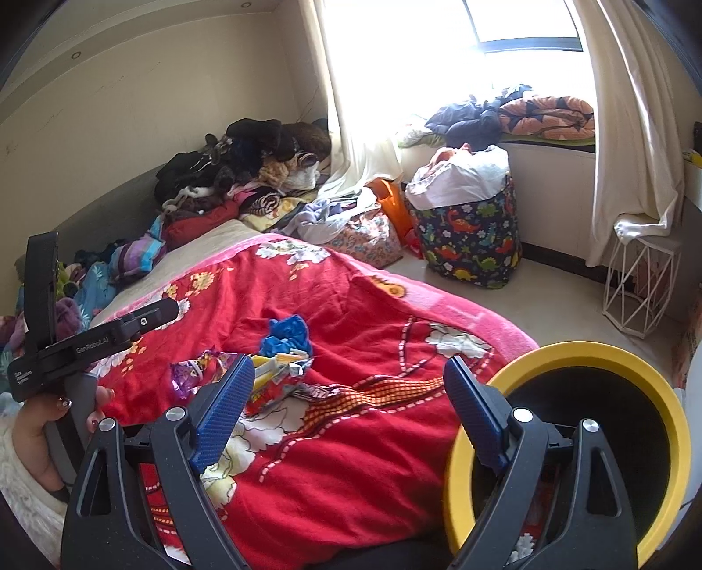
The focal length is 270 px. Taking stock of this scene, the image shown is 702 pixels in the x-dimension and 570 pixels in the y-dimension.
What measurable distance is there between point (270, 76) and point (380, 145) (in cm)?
160.5

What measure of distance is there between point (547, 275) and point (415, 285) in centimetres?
112.5

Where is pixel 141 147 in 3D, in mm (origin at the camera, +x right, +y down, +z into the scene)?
(-1799, -1212, 1563)

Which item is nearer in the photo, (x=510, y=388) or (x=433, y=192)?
(x=510, y=388)

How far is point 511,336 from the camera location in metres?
0.302

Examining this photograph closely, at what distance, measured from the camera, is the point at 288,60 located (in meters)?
1.980

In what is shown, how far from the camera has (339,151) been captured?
1.683 meters

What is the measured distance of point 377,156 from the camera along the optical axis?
63.77 inches

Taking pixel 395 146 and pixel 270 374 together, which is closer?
pixel 270 374

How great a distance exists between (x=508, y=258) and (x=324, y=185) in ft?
3.931

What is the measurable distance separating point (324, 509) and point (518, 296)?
1.200 m

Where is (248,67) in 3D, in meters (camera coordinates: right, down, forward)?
(-0.994, -2.166, 1.831)

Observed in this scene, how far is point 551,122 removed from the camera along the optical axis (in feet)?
2.586

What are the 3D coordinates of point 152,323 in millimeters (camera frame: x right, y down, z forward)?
(-141, 26, 153)

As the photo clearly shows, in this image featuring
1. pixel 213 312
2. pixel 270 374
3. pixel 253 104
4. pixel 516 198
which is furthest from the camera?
pixel 253 104

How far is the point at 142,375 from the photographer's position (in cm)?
32.1

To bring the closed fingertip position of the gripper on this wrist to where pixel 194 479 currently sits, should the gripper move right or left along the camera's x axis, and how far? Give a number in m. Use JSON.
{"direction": "left", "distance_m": 0.042}

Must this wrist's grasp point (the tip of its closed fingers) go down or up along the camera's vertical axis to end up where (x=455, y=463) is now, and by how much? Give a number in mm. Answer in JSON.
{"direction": "down", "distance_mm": 91}

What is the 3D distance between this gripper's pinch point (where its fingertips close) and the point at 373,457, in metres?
0.131

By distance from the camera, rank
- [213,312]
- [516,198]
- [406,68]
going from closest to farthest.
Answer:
[213,312] < [516,198] < [406,68]

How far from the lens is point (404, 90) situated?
158.0 cm

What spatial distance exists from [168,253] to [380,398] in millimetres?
1490

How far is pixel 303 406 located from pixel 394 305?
0.175 meters

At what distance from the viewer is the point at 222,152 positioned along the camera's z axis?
4.954ft

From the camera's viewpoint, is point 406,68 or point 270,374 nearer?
point 270,374

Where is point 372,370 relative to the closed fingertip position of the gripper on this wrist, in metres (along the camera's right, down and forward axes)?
(0.024, 0.053, 0.153)

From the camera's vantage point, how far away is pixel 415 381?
252 millimetres
